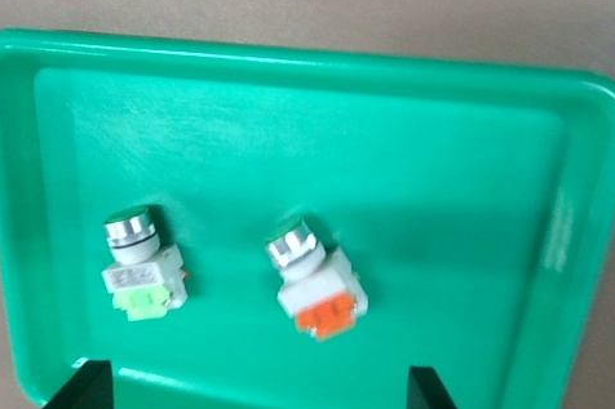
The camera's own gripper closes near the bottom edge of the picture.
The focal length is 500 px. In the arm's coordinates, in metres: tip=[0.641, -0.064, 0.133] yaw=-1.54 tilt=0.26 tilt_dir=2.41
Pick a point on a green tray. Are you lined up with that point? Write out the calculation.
Green tray: at (467, 183)
Spot straight below the gripper: (309, 266)
Error right in the image ≈ 0.081 m
Error up in the image ≈ 0.043 m
Image right, in the arm's axes = (cos(yaw), sin(yaw)) = (cos(-1.54), sin(-1.54)) = (0.031, -1.000)
Image up, in the arm's axes = (-sin(yaw), cos(yaw)) = (1.000, 0.031)
Move = error right × image right + error up × image up = 0.081 × (0.031, -1.000) + 0.043 × (1.000, 0.031) = (0.046, -0.080) m
New position = tip + move = (0.641, -0.064) + (0.046, -0.080) = (0.687, -0.144) m
Distance to move = √(0.046² + (-0.080)²) = 0.092 m
Lined up (within 0.02 m)? 0.092 ≥ 0.02, so no
